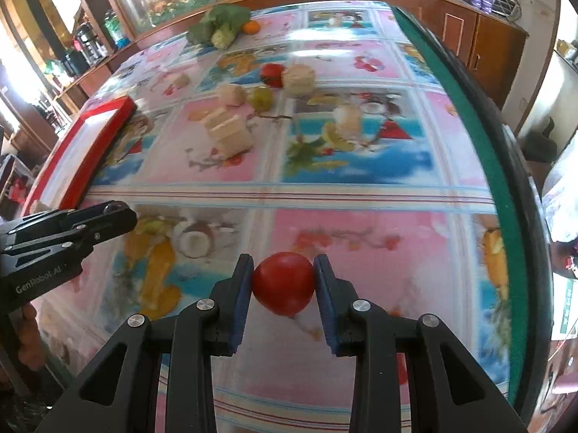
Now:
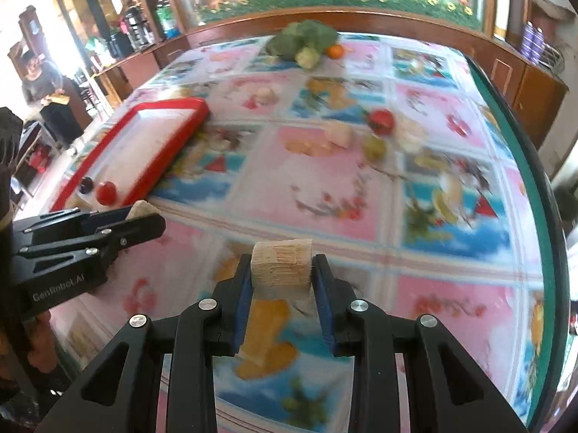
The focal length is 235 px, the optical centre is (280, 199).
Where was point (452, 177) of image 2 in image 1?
[349, 108]
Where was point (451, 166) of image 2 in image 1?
[351, 99]
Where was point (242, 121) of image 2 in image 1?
[160, 106]
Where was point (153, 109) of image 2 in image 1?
[94, 115]
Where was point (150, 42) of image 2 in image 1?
[103, 55]
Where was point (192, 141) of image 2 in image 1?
[121, 133]
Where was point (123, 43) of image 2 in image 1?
[78, 61]
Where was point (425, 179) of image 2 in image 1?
[316, 115]
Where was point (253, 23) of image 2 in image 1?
[197, 19]
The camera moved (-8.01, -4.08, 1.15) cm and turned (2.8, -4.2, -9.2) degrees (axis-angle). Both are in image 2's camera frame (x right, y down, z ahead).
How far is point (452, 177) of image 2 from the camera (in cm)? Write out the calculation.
Match in image 1: (349, 108)
Lens distortion: too large to triangulate
Estimated depth ≈ 18.9 cm
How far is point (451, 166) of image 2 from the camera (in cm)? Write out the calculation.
Match in image 1: (351, 99)
Lens distortion: too large to triangulate
Estimated depth ≈ 19.6 cm
